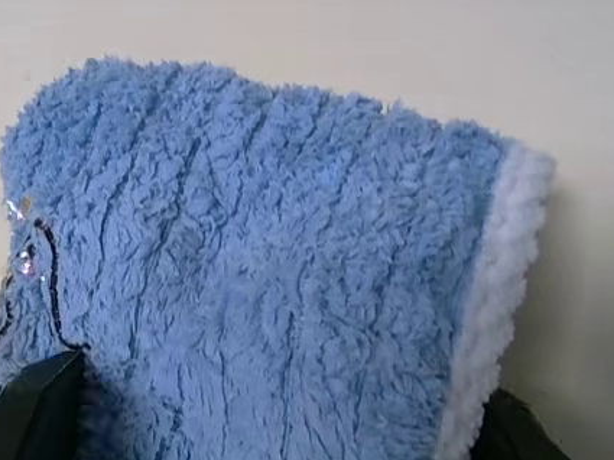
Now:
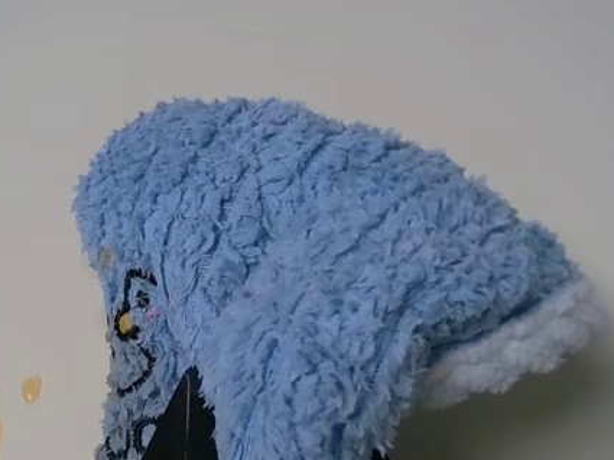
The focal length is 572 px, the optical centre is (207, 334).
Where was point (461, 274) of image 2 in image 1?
moved
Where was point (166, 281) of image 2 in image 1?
moved
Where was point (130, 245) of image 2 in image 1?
moved
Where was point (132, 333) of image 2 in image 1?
moved
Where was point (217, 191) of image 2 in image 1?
moved
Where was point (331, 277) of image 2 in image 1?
moved
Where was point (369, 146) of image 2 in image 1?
moved
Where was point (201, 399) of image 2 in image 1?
moved
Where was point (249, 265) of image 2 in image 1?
moved
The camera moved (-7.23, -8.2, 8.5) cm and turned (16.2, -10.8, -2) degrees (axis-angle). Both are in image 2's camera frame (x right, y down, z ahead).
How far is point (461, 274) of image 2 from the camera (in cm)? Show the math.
Same point in image 1: it moved, so can't triangulate
Depth: about 8.8 cm
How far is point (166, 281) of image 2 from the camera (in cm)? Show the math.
Same point in image 1: it moved, so can't triangulate
Depth: about 10.7 cm
